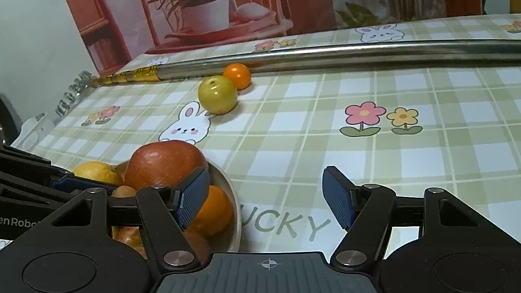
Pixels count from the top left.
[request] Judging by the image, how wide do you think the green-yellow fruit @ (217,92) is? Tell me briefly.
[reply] Around 48 mm across.
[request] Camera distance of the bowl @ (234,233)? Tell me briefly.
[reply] Its depth is about 182 mm.
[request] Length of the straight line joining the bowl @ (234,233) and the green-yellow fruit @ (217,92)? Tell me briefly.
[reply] The distance is about 191 mm.
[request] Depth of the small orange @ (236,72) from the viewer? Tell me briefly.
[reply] Close to 388 mm.
